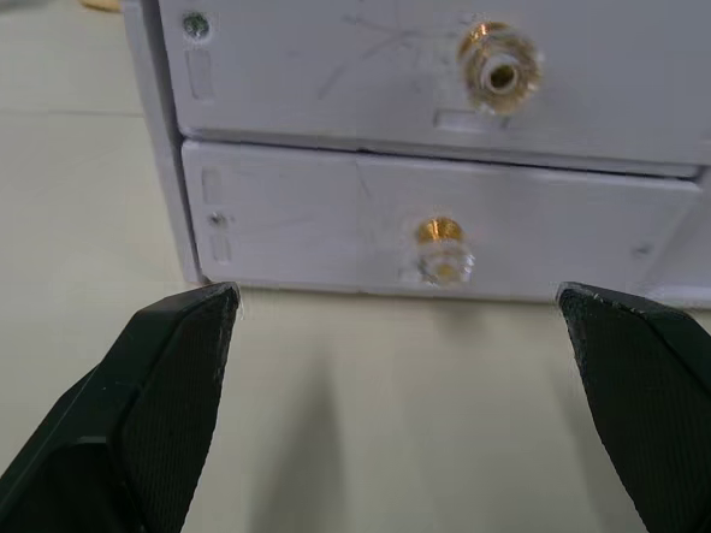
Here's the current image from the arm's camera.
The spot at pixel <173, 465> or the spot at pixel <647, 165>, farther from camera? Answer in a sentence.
It would be the spot at pixel <647, 165>.

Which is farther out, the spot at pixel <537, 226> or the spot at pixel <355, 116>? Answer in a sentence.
The spot at pixel <537, 226>, it's more distant.

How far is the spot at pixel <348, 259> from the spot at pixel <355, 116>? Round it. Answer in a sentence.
I'd say 2 inches.

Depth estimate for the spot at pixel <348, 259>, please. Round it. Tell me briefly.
Approximately 6 inches.

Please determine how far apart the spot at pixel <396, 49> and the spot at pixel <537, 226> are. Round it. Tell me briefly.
Roughly 3 inches in a straight line.

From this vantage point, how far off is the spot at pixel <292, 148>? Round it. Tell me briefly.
5 inches or so.

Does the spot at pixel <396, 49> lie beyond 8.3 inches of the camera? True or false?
false

